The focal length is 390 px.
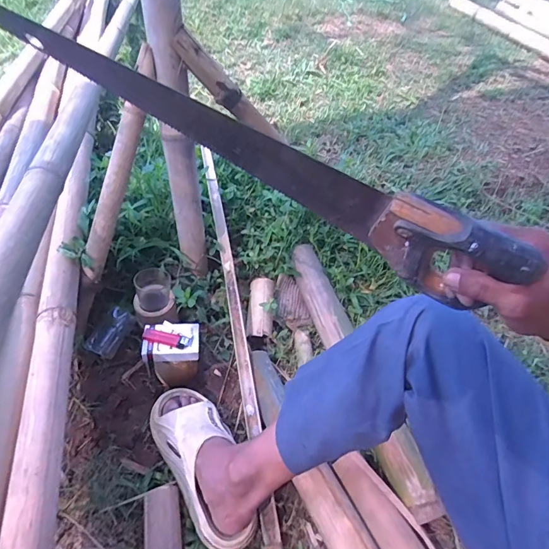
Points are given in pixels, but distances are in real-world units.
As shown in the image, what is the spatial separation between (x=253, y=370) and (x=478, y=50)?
6.320 feet

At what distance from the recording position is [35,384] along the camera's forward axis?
55.6 centimetres

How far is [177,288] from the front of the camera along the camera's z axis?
79.8cm

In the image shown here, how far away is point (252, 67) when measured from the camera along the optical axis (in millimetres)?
1627

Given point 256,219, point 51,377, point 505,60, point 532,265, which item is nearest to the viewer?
point 532,265

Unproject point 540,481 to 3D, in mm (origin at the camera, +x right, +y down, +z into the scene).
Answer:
(262, 204, 382)

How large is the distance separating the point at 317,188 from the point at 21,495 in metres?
0.486

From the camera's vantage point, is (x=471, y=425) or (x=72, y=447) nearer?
(x=471, y=425)

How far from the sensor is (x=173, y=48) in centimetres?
58.1

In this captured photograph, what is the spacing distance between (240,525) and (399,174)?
0.980 metres

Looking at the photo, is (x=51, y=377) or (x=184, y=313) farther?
(x=184, y=313)

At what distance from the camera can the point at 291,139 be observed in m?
1.305

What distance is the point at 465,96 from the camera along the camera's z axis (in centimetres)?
152.7

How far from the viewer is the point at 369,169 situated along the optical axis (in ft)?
3.922

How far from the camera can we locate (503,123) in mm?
1404

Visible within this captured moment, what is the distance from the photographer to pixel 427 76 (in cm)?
165.7

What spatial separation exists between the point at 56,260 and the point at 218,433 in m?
0.413

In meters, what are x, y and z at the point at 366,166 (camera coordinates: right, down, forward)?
(0.288, -0.337, 1.206)

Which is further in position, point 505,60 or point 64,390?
point 505,60

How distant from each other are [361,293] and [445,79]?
1.240 metres

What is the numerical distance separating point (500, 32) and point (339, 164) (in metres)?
1.512

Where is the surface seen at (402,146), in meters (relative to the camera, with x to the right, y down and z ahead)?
(0.421, -0.421, 1.264)

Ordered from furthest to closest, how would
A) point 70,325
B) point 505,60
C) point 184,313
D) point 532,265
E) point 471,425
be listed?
point 505,60 > point 184,313 > point 70,325 > point 471,425 > point 532,265
